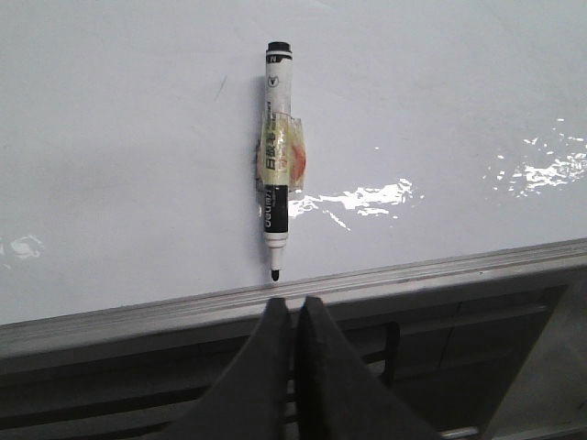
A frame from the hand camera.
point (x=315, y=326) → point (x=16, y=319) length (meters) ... 0.24
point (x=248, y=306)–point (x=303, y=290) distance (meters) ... 0.04
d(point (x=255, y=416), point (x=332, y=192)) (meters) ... 0.23
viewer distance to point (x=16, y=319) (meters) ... 0.27
